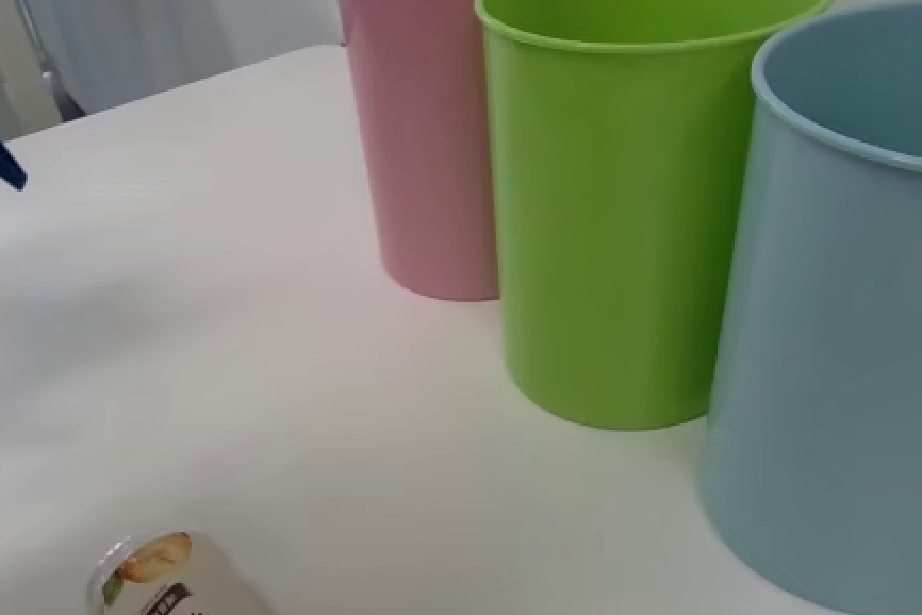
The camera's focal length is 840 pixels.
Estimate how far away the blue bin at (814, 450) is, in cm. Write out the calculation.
Physical size ≈ 25.4 cm
Edge pixels: (811, 22), (811, 599)
Size in pixels = 599 − 22 = 577 px
Depth = focal length × physical size / size in pixels = 840 × 25.4 / 577 = 37.0 cm
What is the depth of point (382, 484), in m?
0.48
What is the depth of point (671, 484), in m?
0.46
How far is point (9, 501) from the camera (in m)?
0.51
